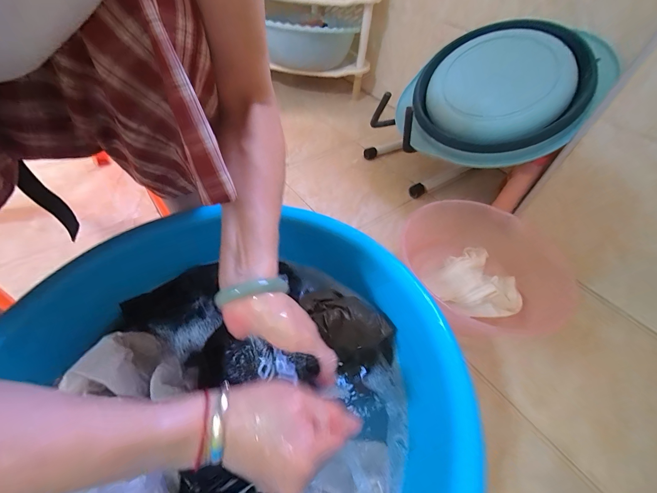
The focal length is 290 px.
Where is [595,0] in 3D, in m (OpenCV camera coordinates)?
(0.559, -0.516, 0.609)

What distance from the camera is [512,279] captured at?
1.901ft

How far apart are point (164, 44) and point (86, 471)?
0.28 m

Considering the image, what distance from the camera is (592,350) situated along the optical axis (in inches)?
19.98

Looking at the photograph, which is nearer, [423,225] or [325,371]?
[325,371]

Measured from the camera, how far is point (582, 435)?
43.3cm

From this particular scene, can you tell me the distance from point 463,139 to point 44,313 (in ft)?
2.50

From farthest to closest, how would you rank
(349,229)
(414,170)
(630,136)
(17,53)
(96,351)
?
(414,170), (630,136), (349,229), (96,351), (17,53)

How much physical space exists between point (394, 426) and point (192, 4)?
0.46 metres

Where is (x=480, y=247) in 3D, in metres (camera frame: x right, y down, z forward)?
(0.336, 0.002, 0.644)

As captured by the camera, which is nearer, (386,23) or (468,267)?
(468,267)

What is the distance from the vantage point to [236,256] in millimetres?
277

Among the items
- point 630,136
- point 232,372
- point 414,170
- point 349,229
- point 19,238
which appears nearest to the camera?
point 232,372

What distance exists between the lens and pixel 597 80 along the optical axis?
0.54 meters

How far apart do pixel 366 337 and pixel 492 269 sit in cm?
40.8

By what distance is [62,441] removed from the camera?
0.18 meters

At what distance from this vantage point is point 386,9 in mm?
947

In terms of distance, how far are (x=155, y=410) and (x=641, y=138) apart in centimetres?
75.6

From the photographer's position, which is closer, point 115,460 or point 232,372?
point 115,460

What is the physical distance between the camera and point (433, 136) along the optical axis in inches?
25.47

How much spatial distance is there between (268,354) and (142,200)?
1.937 feet

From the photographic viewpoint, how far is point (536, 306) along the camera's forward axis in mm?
574

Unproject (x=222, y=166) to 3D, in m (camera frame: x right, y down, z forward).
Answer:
(-0.090, -0.068, 0.244)
